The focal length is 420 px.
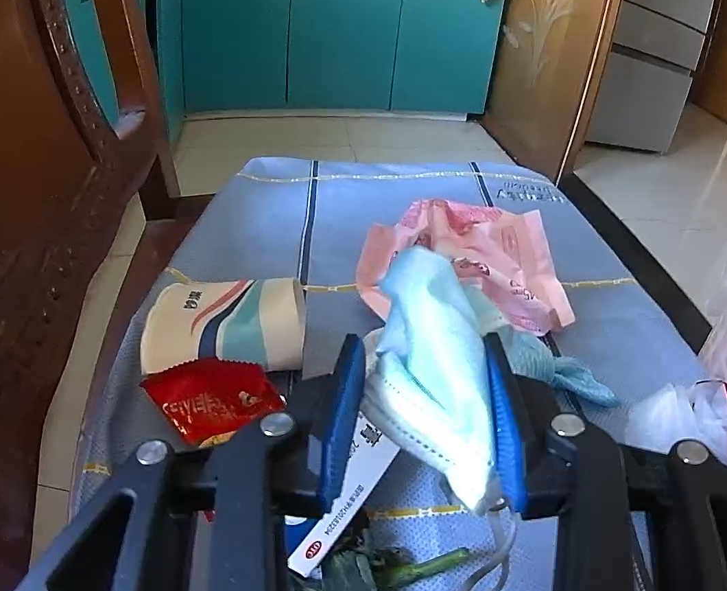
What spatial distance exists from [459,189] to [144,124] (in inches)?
11.44

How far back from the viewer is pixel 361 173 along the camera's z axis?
16.24 inches

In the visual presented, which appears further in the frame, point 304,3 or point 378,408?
point 304,3

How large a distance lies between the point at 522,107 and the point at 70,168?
5.021 feet

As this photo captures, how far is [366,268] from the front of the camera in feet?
0.881

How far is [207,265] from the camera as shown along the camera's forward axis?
29.8 cm

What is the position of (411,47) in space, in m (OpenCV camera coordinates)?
(0.163, -0.956, 1.424)

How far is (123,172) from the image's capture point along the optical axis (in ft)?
0.814

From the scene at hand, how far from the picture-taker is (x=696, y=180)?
160.0 centimetres

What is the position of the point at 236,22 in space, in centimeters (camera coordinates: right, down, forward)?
(-50.8, -97.5, 127.0)

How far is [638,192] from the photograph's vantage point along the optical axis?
1403 mm

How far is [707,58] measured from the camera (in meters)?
2.854

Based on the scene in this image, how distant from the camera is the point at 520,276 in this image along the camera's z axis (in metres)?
0.247

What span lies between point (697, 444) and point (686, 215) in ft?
5.910

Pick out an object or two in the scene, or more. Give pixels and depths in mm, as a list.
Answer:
- light blue face mask (437, 348): 108 mm
- grey fridge (664, 5): 1138 mm
- blue cushion (272, 211): 356 mm
- paper cup (223, 322): 209 mm
- red packet (211, 404): 189 mm

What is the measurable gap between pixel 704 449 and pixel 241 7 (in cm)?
166.6

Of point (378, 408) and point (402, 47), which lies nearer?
point (378, 408)

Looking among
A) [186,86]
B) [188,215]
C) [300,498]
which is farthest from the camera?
[186,86]
